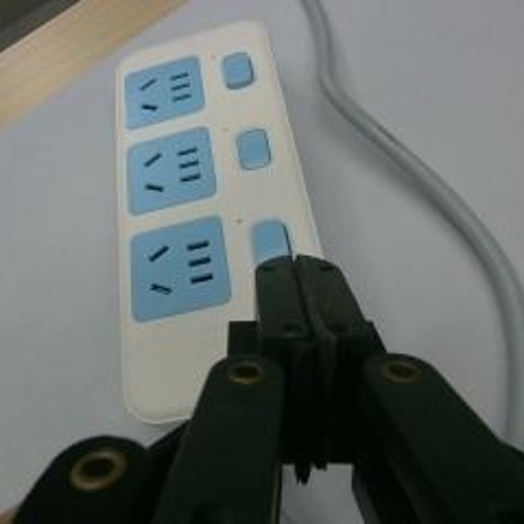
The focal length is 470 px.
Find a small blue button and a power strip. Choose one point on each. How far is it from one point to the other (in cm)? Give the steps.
Small blue button: pixel (236, 64), depth ≈ 19.7 cm
Power strip: pixel (212, 191), depth ≈ 17.3 cm
Gap across the image ≈ 5.7 cm
Depth gap = 19.7 - 17.3 = 2.4 cm
Distance = √(gap across the image² + depth gap²) = √(5.7² + 2.4²) = 6.2 cm
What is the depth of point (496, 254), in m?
0.168
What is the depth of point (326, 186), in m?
0.200
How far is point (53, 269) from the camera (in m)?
0.209
